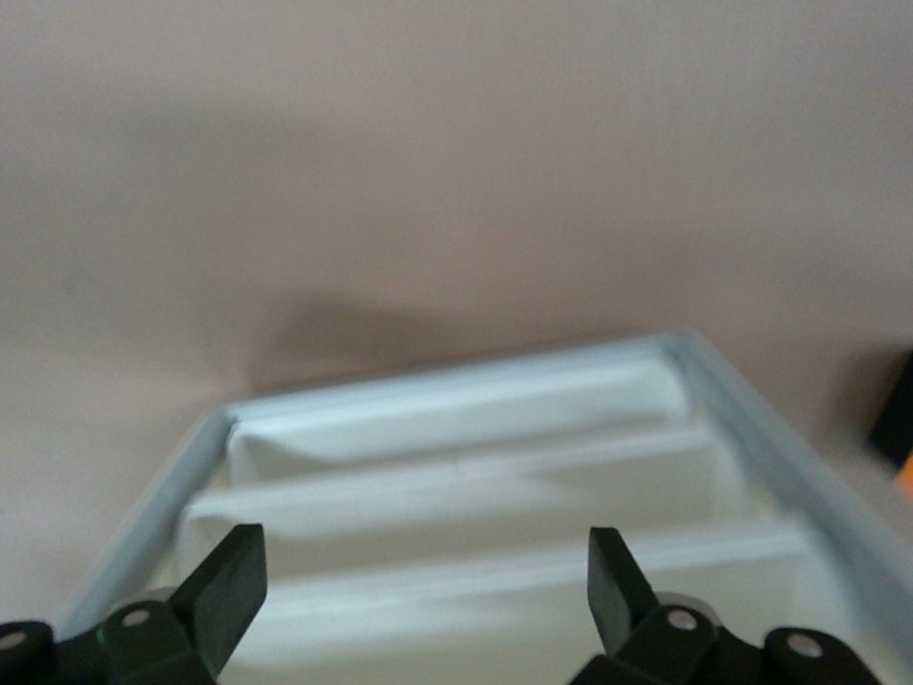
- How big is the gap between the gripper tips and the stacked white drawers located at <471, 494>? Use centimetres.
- 8.7 cm.
